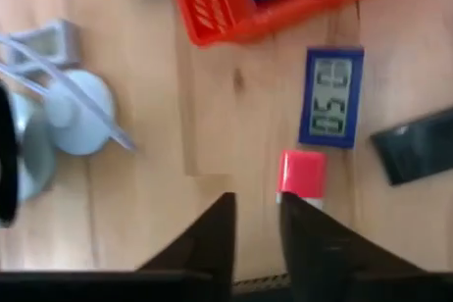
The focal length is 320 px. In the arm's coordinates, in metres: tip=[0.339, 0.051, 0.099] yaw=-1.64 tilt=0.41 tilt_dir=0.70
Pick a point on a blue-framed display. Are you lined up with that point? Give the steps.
Blue-framed display: at (332, 97)
Where the gripper would land: (291, 171)
Offset right in the image ≈ 0.024 m
Offset up in the image ≈ 0.046 m
Image right, in the arm's axes = (cos(yaw), sin(yaw)) = (cos(-1.64), sin(-1.64)) = (-0.069, -0.998)
Image up, in the arm's axes = (-sin(yaw), cos(yaw)) = (0.998, -0.069)
Move = offset right × image right + offset up × image up = 0.024 × (-0.069, -0.998) + 0.046 × (0.998, -0.069) = (0.044, -0.027) m
Goal = tip + move = (0.339, 0.051) + (0.044, -0.027) = (0.383, 0.024) m
Distance to move = √(0.044² + (-0.027)²) = 0.052 m
Lined up (within 0.02 m)? 0.052 ≥ 0.02, so no
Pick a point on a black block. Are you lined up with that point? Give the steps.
Black block: at (437, 140)
Where the gripper would land: (291, 171)
Offset right in the image ≈ 0.082 m
Offset up in the image ≈ 0.020 m
Image right, in the arm's axes = (cos(yaw), sin(yaw)) = (cos(-1.64), sin(-1.64)) = (-0.069, -0.998)
Image up, in the arm's axes = (-sin(yaw), cos(yaw)) = (0.998, -0.069)
Move = offset right × image right + offset up × image up = 0.082 × (-0.069, -0.998) + 0.020 × (0.998, -0.069) = (0.014, -0.083) m
Goal = tip + move = (0.339, 0.051) + (0.014, -0.083) = (0.353, -0.032) m
Distance to move = √(0.014² + (-0.083)²) = 0.084 m
Lined up (within 0.02 m)? 0.084 ≥ 0.02, so no
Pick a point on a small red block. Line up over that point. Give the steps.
Small red block: at (301, 176)
Where the gripper would land: (291, 171)
Offset right in the image ≈ 0.006 m
Offset up in the image ≈ -0.003 m
Image right, in the arm's axes = (cos(yaw), sin(yaw)) = (cos(-1.64), sin(-1.64)) = (-0.069, -0.998)
Image up, in the arm's axes = (-sin(yaw), cos(yaw)) = (0.998, -0.069)
Move = offset right × image right + offset up × image up = 0.006 × (-0.069, -0.998) + (-0.003) × (0.998, -0.069) = (-0.003, -0.006) m
Goal = tip + move = (0.339, 0.051) + (-0.003, -0.006) = (0.336, 0.045) m
Distance to move = √((-0.003)² + (-0.006)²) = 0.007 m
Lined up to begin with (within 0.02 m)? 0.007 < 0.02, so yes
